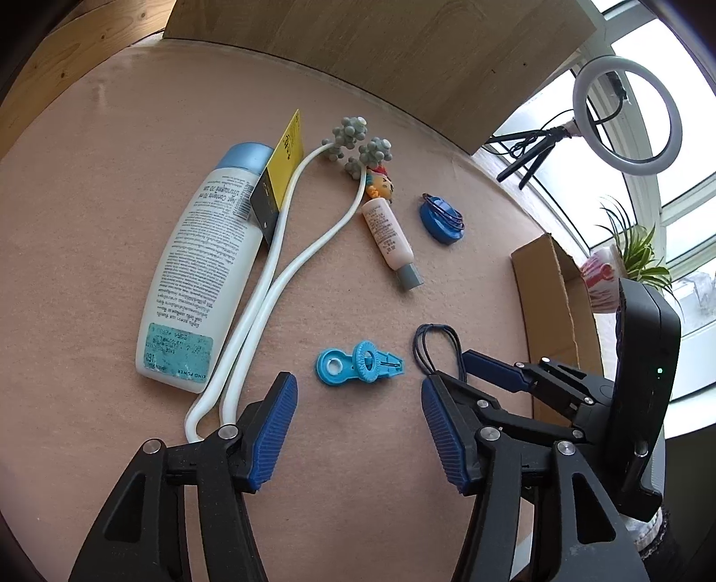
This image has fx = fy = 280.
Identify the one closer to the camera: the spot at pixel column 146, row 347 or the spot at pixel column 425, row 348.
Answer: The spot at pixel column 146, row 347
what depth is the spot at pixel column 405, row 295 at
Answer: 20.0 cm
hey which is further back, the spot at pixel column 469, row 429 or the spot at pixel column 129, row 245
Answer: The spot at pixel column 129, row 245
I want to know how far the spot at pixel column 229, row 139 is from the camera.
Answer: 16.5 cm
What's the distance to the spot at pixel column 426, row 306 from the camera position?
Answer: 20.8 cm
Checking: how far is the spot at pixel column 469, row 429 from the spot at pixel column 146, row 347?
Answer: 12.8 cm
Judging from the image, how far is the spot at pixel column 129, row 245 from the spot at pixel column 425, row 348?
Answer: 20.3 cm
